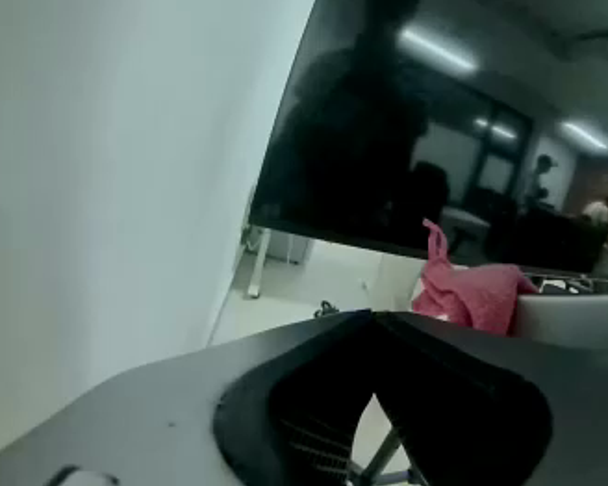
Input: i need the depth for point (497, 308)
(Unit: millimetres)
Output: 123 millimetres.
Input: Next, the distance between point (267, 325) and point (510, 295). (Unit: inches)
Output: 62.9 inches.
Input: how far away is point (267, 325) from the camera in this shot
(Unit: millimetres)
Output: 1631 millimetres.
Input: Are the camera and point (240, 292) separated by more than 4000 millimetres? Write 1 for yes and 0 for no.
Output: 0
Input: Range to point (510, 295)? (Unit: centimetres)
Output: 12.2 centimetres.
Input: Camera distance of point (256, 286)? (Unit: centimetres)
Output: 185.9 centimetres.
